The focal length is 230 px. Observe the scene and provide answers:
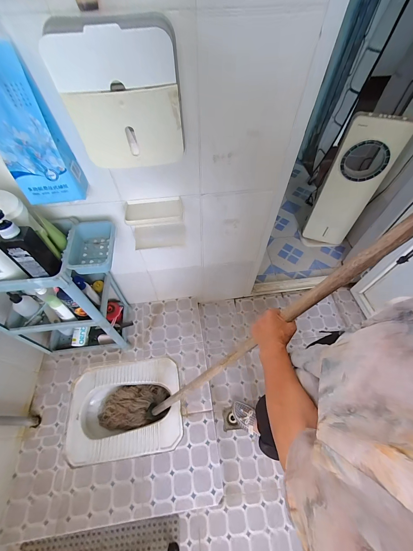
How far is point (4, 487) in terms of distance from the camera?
0.898 metres

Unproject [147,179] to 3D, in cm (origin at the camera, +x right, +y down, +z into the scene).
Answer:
(-17.8, -28.9, 70.6)

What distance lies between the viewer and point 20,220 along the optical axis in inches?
23.55

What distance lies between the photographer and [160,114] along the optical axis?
437mm

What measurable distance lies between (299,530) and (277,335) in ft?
0.977

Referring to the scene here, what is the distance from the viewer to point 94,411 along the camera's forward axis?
1.147 metres

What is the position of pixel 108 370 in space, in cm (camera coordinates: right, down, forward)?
(-48.0, 46.6, 114.5)

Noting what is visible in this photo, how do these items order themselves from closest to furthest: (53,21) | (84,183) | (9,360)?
(53,21)
(84,183)
(9,360)

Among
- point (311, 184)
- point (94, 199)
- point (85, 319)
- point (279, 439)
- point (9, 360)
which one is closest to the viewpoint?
point (279, 439)

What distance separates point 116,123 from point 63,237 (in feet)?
1.356

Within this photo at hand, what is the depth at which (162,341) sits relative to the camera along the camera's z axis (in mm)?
1212

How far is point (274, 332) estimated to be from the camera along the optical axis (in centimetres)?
50.5

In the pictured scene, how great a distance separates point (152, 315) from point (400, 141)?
58.76 inches

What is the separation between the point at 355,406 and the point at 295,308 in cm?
31.1

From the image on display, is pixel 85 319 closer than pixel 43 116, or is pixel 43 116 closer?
pixel 43 116

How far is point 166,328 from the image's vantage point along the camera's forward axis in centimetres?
124.2

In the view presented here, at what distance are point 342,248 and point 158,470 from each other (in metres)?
1.667

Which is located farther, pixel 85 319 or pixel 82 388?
pixel 82 388

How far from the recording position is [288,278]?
4.849 ft

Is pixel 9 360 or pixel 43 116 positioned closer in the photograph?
pixel 43 116

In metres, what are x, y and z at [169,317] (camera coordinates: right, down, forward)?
(-0.201, 0.231, 1.274)

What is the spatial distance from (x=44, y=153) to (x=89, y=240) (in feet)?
0.942

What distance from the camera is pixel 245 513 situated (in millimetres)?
935
